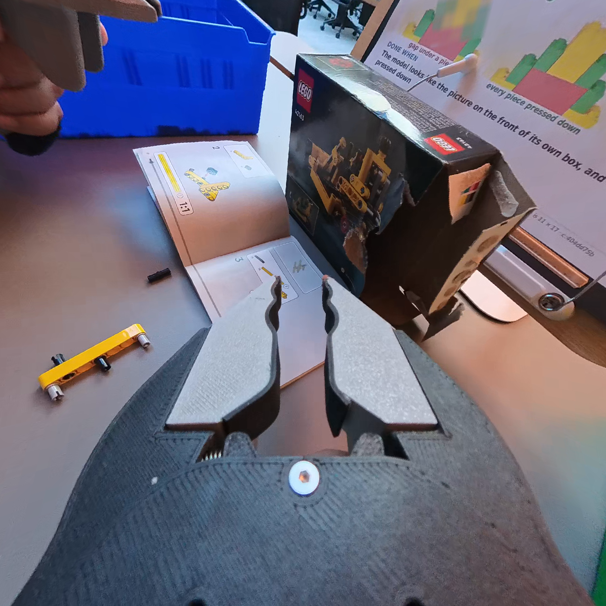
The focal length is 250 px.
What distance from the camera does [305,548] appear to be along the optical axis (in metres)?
0.04

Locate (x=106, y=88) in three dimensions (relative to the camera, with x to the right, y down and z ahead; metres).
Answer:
(-0.189, -0.206, 0.245)

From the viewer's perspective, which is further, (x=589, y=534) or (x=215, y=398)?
(x=589, y=534)

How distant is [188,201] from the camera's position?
7.78 inches

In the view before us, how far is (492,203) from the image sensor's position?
0.13 m

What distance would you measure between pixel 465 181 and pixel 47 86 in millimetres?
277

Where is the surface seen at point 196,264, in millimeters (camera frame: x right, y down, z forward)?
(-86, -32, 206)

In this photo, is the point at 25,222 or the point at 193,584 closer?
the point at 193,584

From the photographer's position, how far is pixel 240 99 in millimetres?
302

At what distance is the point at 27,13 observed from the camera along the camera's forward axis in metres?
0.13

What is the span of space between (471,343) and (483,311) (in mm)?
40

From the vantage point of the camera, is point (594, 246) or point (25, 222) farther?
point (25, 222)

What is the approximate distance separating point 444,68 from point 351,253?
15.1cm

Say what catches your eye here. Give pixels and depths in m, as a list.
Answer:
- instruction booklet (226, 210): 0.207 m
- tabletop (82, 262): 0.191 m

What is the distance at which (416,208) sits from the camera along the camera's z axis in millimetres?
141

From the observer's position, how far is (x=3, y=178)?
22.2 centimetres

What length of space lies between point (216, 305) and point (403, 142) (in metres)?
0.15

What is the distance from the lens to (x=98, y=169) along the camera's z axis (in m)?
0.25
